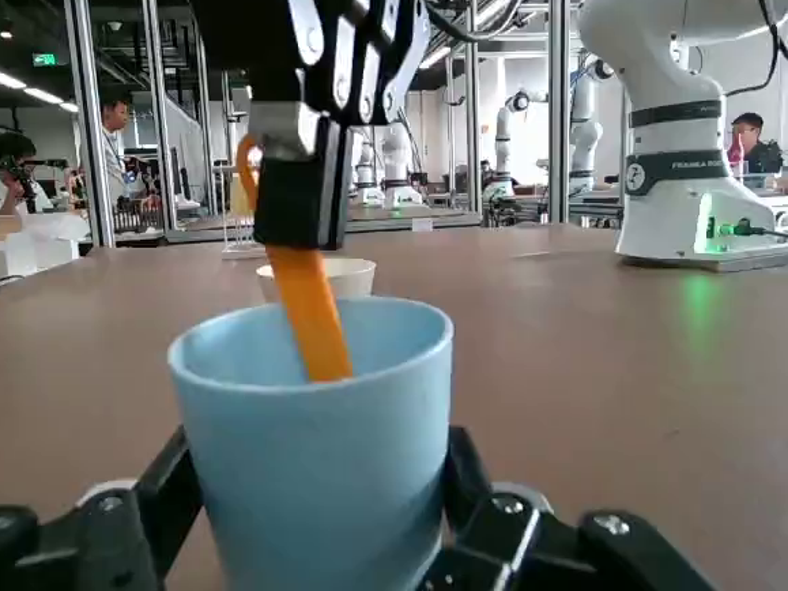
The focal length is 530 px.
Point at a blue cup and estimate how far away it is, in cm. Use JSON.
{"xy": [320, 450], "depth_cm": 10.0}
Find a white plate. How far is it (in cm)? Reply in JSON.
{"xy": [345, 277], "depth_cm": 48.6}
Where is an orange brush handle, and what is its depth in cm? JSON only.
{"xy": [309, 307], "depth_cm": 14.6}
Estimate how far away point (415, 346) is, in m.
0.150
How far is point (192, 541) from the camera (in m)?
0.194
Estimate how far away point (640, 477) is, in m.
0.219
